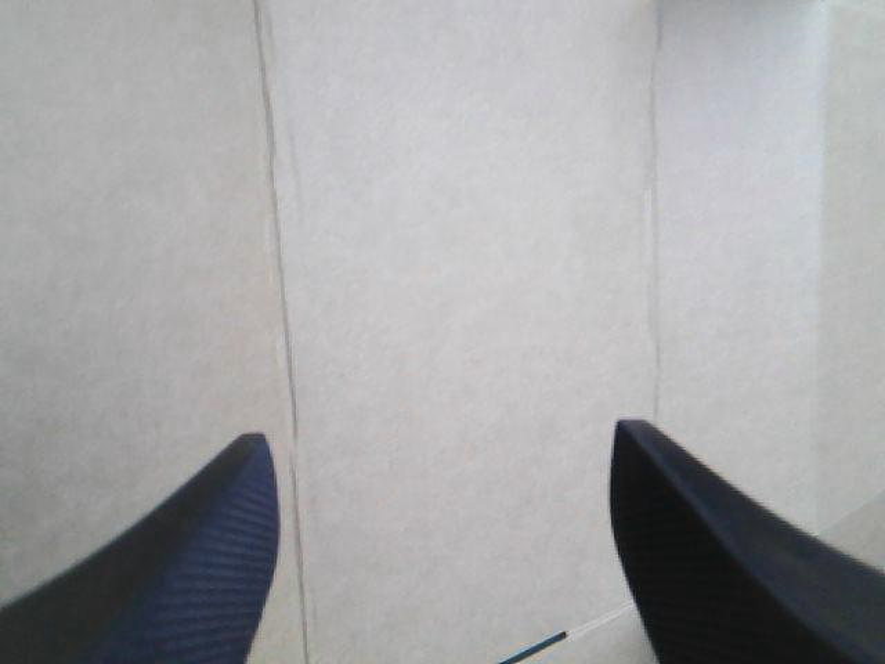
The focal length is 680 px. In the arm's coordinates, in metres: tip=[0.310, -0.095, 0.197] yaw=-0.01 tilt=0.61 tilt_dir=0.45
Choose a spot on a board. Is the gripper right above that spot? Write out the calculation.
Board: pixel (457, 206)
Spot straight below the gripper: (233, 362)
Gap right in the picture ≈ 0.091 m
Gap up in the picture ≈ 0.052 m
Picture right, in the arm's axes = (cos(yaw), sin(yaw)) = (cos(-0.01), sin(-0.01)) = (1.000, -0.010)
Picture up, in the arm's axes = (-sin(yaw), cos(yaw)) = (0.010, 1.000)
Move = gap right × picture right + gap up × picture up = 0.091 × (1.000, -0.010) + 0.052 × (0.010, 1.000) = (0.092, 0.051) m
Goal = tip + move = (0.310, -0.095) + (0.092, 0.051) = (0.402, -0.044) m
Length of the move = √(0.092² + 0.051²) = 0.105 m
Lined up (within 0.02 m)? 0.105 ≥ 0.02, so no
